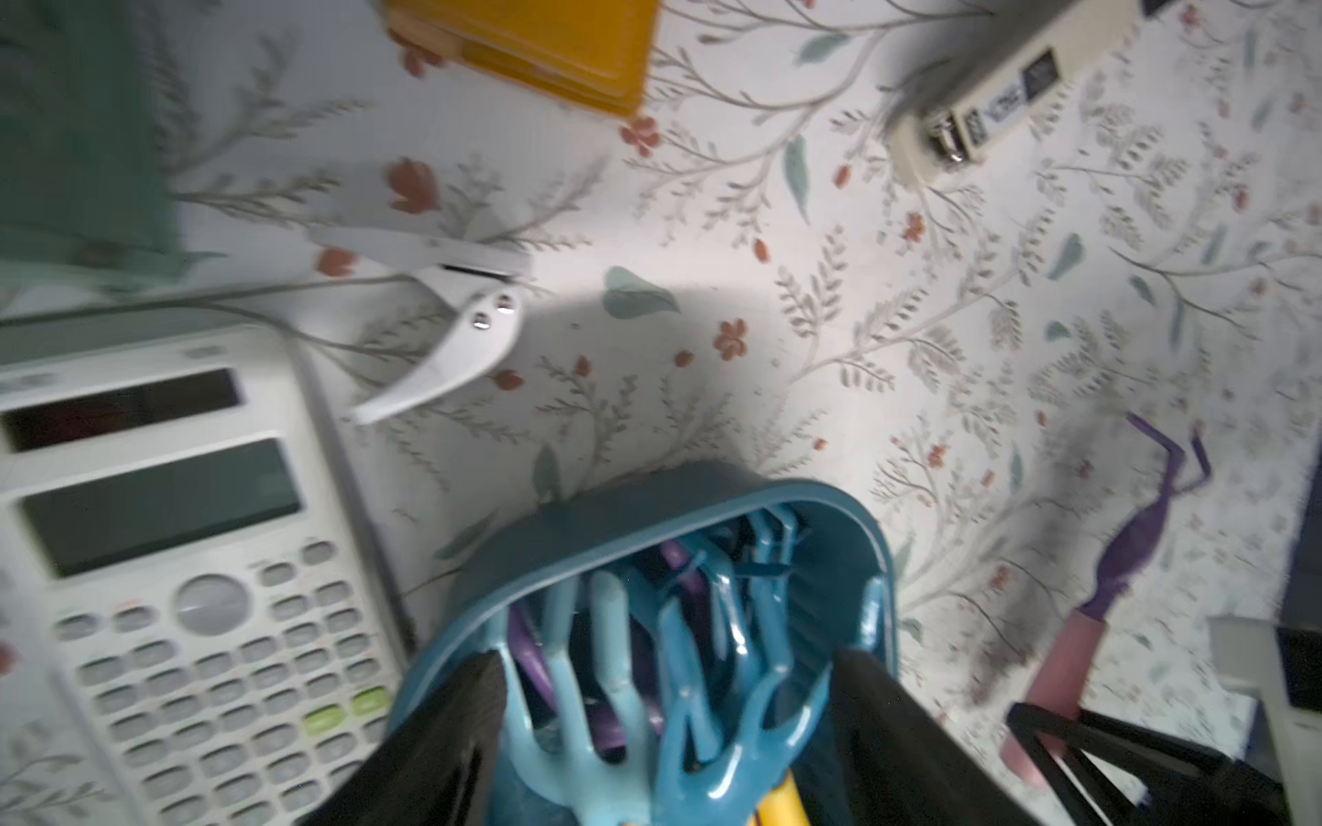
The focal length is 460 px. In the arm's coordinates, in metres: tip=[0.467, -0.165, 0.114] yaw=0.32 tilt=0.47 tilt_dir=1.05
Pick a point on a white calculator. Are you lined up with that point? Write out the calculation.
White calculator: pixel (186, 548)
Spot straight below the gripper: (611, 581)
Offset right in the picture ≈ -0.112 m
Offset up in the picture ≈ 0.010 m
Picture right, in the arm's axes = (cos(yaw), sin(yaw)) = (cos(0.32), sin(0.32)) = (0.949, 0.315)
Picture up, in the arm's axes = (-sin(yaw), cos(yaw)) = (-0.315, 0.949)
Move = offset right × picture right + offset up × picture up = -0.112 × (0.949, 0.315) + 0.010 × (-0.315, 0.949) = (-0.109, -0.026) m
Target = tip + move = (0.467, -0.165) + (-0.109, -0.026) = (0.358, -0.191) m
Distance to move = √((-0.109)² + (-0.026)²) = 0.112 m
Lined up (within 0.02 m)? 0.112 ≥ 0.02, so no
